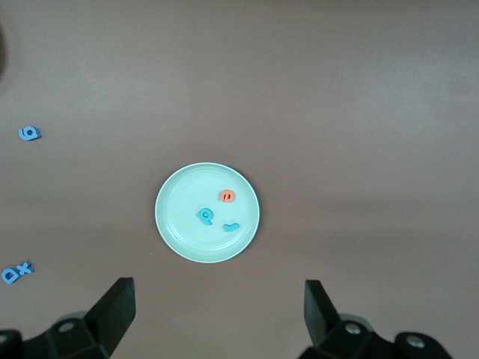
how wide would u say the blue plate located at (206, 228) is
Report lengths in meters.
0.198 m
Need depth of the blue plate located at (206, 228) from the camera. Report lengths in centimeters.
57.7 cm
